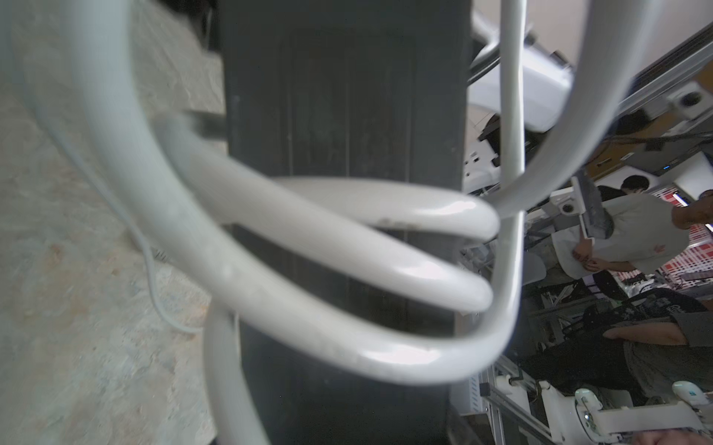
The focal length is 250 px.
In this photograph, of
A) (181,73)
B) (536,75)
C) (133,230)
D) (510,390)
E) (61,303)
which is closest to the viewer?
(536,75)

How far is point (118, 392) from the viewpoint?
0.274 meters

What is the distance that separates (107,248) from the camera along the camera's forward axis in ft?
1.068

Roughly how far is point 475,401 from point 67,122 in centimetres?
92.8

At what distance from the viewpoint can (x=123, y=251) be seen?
0.334m

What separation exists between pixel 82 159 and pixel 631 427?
3.965 ft

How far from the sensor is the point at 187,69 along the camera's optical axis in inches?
21.69

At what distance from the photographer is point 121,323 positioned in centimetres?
30.2

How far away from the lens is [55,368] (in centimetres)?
25.5

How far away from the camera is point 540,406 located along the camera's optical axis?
71.5 cm

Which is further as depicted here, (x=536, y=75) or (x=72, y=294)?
(x=72, y=294)

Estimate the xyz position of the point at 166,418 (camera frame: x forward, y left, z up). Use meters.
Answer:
(0.288, 0.208, -0.201)

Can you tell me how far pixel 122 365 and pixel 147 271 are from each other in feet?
0.360

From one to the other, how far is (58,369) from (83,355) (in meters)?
0.020

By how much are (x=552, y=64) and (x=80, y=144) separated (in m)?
0.612

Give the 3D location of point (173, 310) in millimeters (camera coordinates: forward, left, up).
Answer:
(338, 234, -98)

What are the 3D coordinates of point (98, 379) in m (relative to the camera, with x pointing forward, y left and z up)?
(0.269, 0.270, -0.148)

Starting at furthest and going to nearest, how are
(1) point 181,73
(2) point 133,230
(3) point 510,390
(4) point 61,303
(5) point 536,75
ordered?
(3) point 510,390 → (1) point 181,73 → (2) point 133,230 → (4) point 61,303 → (5) point 536,75

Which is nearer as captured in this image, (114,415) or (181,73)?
(114,415)

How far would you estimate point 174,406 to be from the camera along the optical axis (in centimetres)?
29.6

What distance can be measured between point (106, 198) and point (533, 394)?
1099mm

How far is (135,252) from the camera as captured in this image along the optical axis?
34.2 cm

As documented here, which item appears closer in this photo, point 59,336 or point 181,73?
point 59,336
